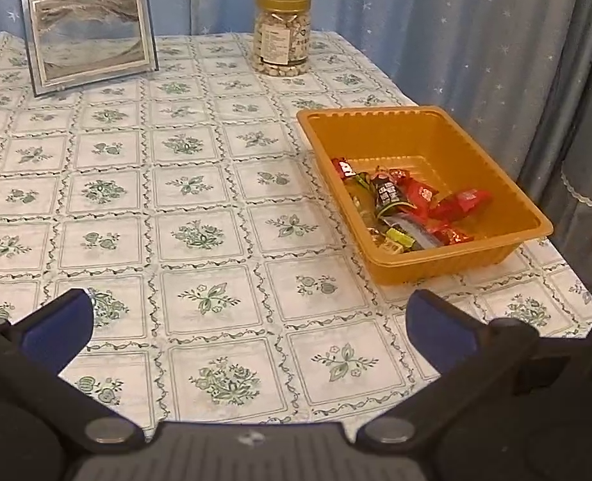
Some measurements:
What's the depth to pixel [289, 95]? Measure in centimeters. Roughly 74.9 centimeters
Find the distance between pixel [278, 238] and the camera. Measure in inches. Roughly 19.8 inches
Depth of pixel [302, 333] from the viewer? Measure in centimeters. Roughly 41.8 centimeters
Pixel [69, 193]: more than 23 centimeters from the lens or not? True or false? True
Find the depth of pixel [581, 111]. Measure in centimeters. Roughly 132.9 centimeters
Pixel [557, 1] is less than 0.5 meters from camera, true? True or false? False
